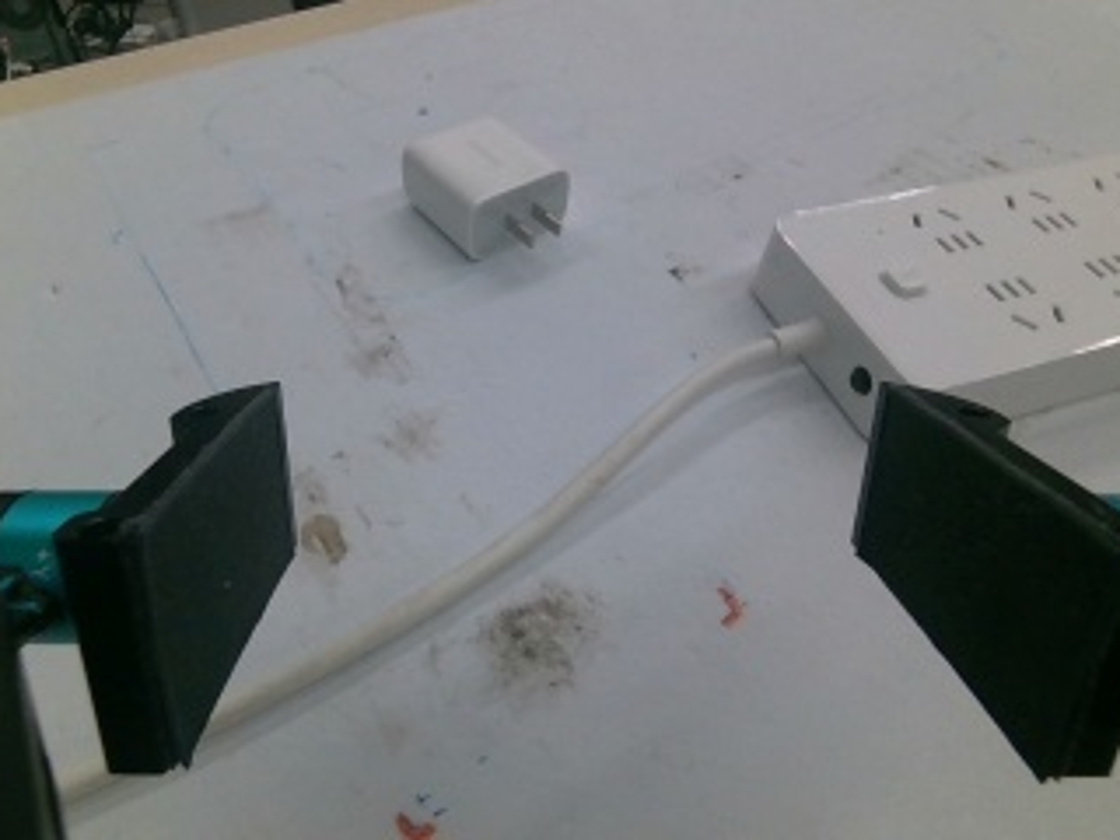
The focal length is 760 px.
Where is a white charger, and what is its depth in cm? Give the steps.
Position in the image: (488, 190)
Edges: (417, 212), (547, 160)
Apparent size = sqrt((547 - 417)^2 + (212 - 160)^2) = 140 px
Real size: about 5.4 cm
Depth = focal length * real size / apparent size = 760 * 5.4 / 140 = 29.3 cm
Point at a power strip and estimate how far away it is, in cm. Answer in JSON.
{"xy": [1044, 278], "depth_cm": 25.1}
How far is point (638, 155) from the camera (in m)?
0.34
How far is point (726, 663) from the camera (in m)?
0.20
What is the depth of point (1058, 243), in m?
0.26
